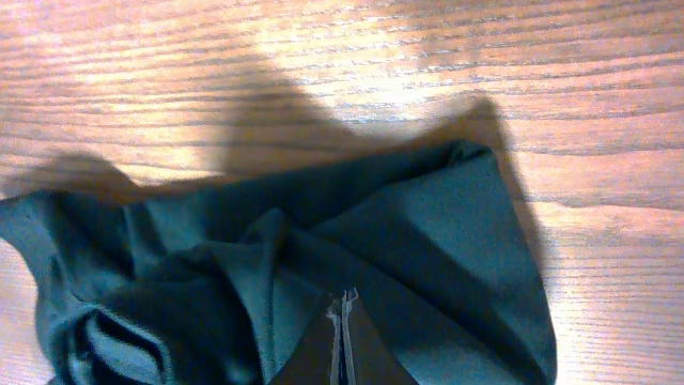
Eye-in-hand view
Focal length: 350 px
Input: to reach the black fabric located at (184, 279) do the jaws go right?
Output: No.
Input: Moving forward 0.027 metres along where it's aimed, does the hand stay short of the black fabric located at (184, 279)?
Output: Yes.
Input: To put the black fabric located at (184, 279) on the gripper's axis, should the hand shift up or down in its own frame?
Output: Down.
